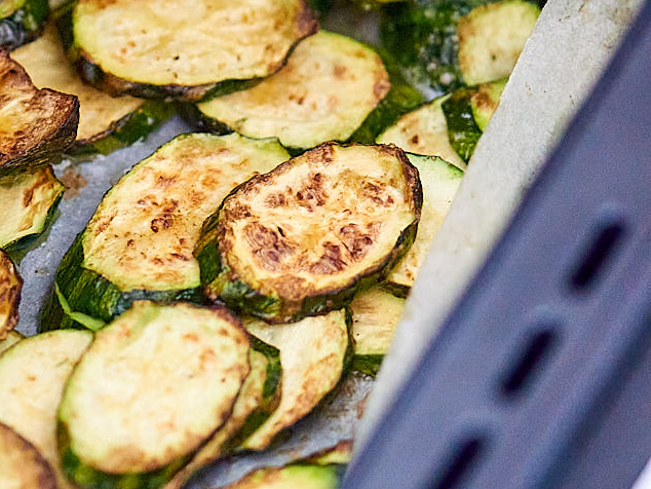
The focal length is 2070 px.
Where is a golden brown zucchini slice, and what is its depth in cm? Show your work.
Position in the image: (186, 29)
Opposite edges: (69, 41), (314, 16)
Apparent span = √((314 - 69)² + (41 - 16)²) = 246 px
Physical span ≈ 6.3 cm
Distance from the camera = focal length × physical span / apparent span = 2070 × 6.3 / 246 = 53.0 cm
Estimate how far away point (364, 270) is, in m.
0.469
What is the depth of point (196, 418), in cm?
43.6
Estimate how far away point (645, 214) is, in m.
0.347
